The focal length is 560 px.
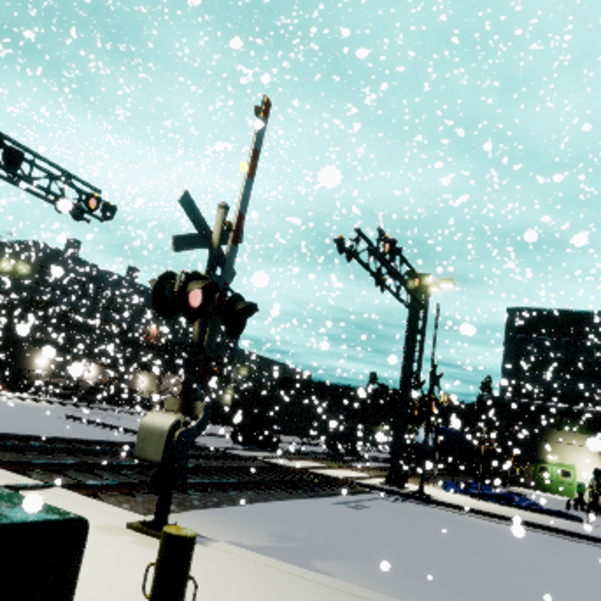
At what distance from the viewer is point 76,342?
5978 centimetres

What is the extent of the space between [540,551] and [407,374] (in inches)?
390

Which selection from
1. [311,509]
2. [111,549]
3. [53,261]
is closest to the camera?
[111,549]

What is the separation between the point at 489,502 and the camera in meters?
24.9

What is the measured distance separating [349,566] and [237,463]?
13745mm

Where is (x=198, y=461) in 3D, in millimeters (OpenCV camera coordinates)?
(-3877, 5996, 20528)

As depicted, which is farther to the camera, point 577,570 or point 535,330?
point 535,330

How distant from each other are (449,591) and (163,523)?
4756mm

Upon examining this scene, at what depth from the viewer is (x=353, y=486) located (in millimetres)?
22327

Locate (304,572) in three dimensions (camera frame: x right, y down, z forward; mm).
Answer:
(-2, 3575, 7418)

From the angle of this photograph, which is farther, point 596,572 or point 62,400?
point 62,400

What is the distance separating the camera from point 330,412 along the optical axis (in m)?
49.2

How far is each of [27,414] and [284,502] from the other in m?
19.4

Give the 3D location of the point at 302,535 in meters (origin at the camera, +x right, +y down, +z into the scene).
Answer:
(-0.04, 4.75, 11.39)

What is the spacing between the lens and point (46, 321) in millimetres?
56308

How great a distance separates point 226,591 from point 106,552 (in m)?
1.63

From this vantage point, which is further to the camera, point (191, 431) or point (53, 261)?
point (53, 261)

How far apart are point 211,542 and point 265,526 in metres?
3.73

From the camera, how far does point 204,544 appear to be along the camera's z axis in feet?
26.0

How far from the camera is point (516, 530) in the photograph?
7.57 meters

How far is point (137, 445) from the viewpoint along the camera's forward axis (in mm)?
7894

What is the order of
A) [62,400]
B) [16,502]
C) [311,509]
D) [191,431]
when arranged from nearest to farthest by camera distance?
[16,502]
[191,431]
[311,509]
[62,400]

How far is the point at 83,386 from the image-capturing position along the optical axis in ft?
181
